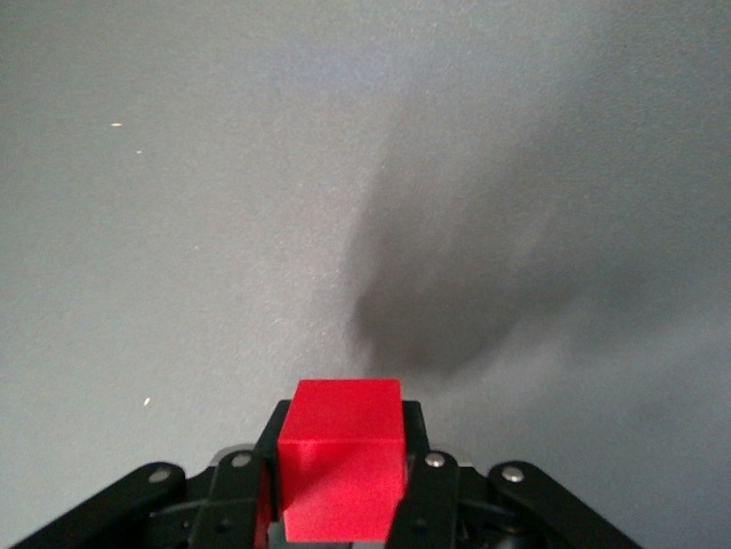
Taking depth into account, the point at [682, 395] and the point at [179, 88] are 22 cm apart.
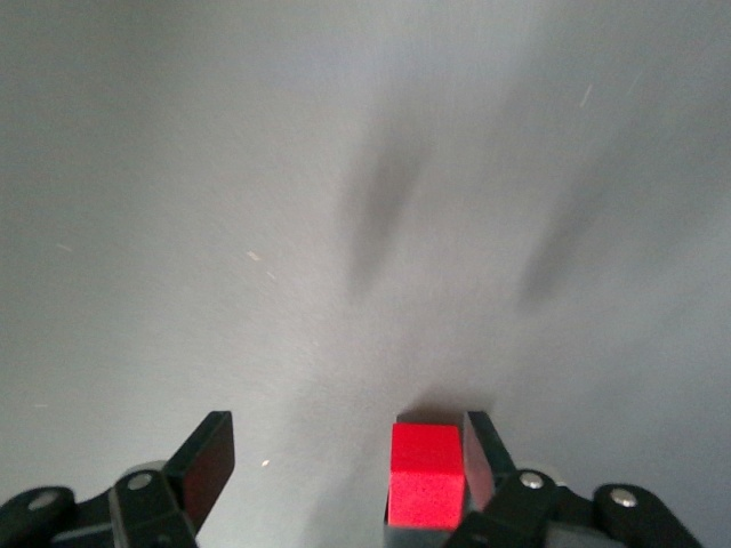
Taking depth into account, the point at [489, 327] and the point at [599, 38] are 13 cm apart.
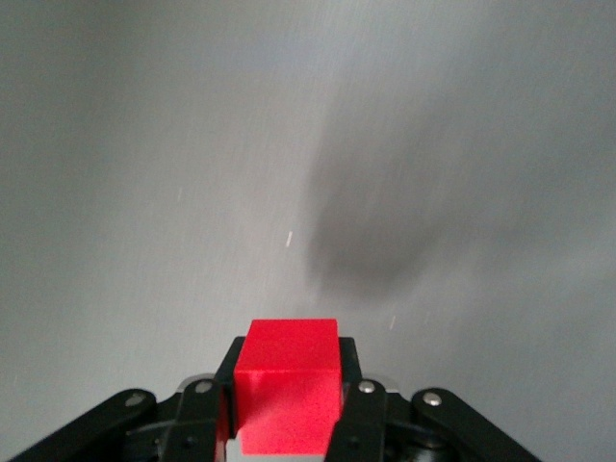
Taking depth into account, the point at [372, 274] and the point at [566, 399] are 12 cm apart.
